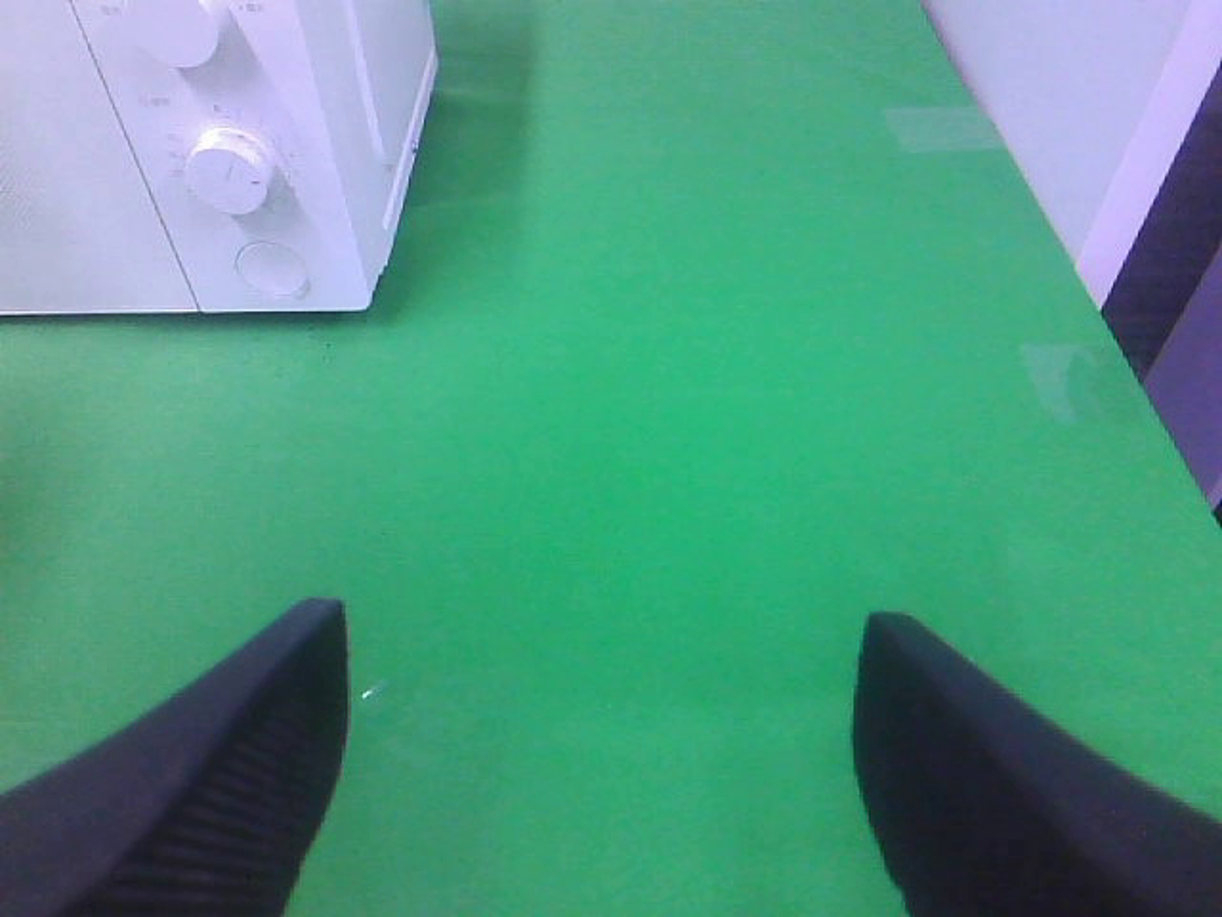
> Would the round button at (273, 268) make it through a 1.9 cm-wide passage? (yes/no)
no
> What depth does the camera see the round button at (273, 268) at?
49.3 cm
